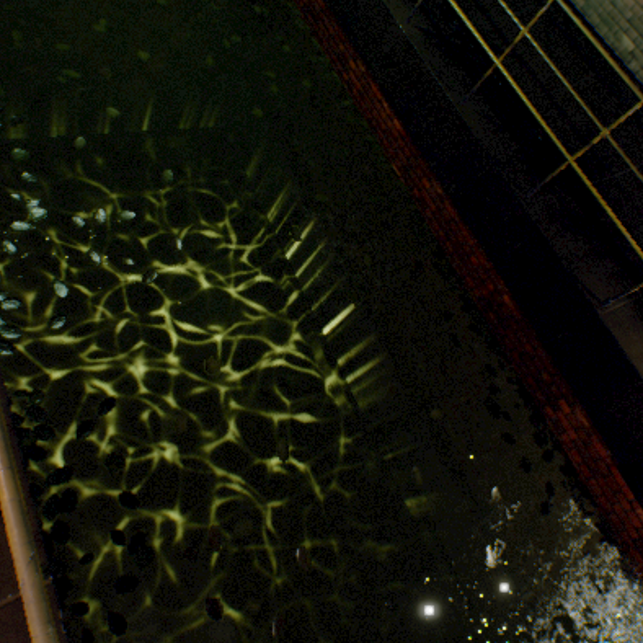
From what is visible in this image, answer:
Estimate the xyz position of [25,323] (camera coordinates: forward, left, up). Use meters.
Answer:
(7.09, 4.12, -0.01)

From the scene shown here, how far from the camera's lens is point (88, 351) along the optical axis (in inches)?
299

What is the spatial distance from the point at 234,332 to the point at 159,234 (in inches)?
88.0

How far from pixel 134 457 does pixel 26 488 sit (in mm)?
5218

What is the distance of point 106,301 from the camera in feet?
26.6

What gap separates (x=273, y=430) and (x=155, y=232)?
3.94m

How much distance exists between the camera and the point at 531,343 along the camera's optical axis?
5.64 meters

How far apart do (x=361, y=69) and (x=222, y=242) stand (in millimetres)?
3984

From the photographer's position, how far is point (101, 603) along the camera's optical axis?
20.8ft

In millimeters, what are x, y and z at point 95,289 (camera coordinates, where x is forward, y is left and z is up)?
(8081, 3592, 534)

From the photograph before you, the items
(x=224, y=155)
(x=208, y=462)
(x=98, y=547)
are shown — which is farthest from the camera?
(x=224, y=155)

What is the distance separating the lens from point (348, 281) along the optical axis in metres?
7.82

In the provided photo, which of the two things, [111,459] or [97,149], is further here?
[97,149]

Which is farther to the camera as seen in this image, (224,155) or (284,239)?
(224,155)

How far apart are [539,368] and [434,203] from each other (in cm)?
214

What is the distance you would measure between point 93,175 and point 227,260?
2.67 metres

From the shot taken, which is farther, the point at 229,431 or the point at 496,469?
the point at 229,431

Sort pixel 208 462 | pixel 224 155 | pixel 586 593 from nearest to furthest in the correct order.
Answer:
1. pixel 586 593
2. pixel 208 462
3. pixel 224 155

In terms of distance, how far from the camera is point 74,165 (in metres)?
8.23

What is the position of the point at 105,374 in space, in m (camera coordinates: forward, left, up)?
(7.61, 3.18, -0.74)

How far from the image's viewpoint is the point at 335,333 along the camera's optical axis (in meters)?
8.45

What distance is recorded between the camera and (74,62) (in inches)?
270

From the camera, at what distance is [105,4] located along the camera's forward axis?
20.5ft
